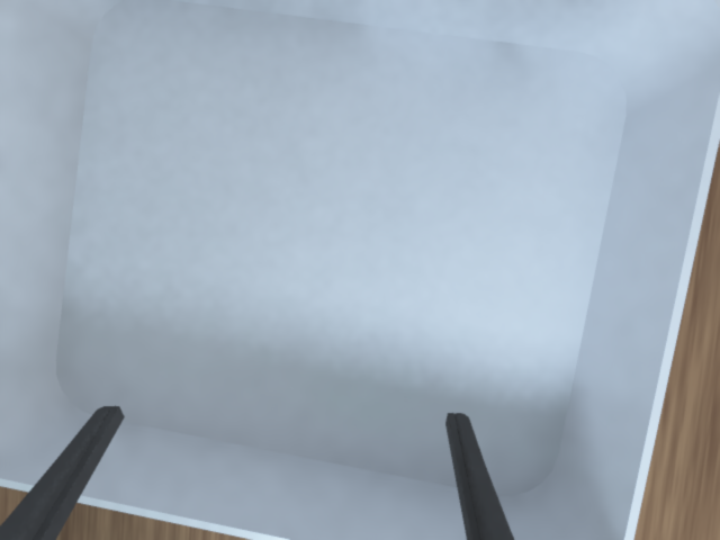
Query: Pixel [362, 444] is how far from the camera?
Result: About 24.0cm
Query: Pixel [60, 389] is how far from the camera?
Result: About 25.2cm
Query: The bin @ [350, 253] is how far from the camera?
Result: About 23.5cm
Query: Pixel [417, 532] is how far from the camera?
Result: About 19.4cm
Query: Pixel [316, 431] is how far from the camera?
Result: About 24.2cm
Query: Pixel [255, 477] is how far from the camera?
Result: About 21.7cm
Query: Let me know the depth of pixel [698, 125].
Result: About 16.3cm
Query: Can you tell how far pixel [392, 222] is from the camera?
Result: About 23.2cm
